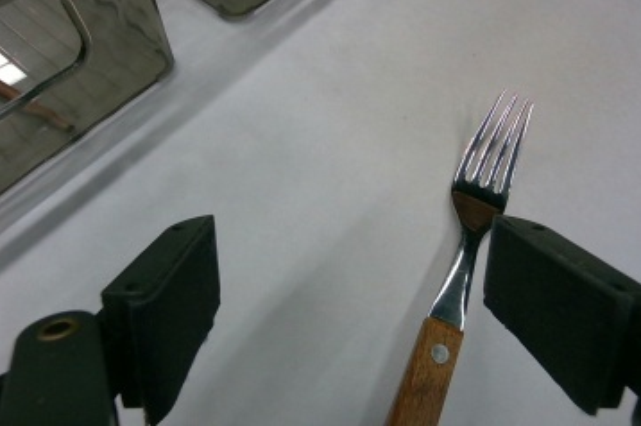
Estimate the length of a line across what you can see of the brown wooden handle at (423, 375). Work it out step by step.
Real size ≈ 1.3 cm
Endpoints: (407, 370), (448, 384)
Size in pixels = sqrt((448 - 407)^2 + (384 - 370)^2) = 43 px
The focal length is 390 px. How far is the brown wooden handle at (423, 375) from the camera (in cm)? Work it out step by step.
Depth = focal length * real size / size in pixels = 390 * 1.3 / 43 = 11.8 cm
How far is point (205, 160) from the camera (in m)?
0.162
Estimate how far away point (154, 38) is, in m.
0.158
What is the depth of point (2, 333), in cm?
12.8
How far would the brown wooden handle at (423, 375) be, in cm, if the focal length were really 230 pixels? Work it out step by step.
Depth = focal length * real size / size in pixels = 230 * 1.3 / 43 = 7.0 cm
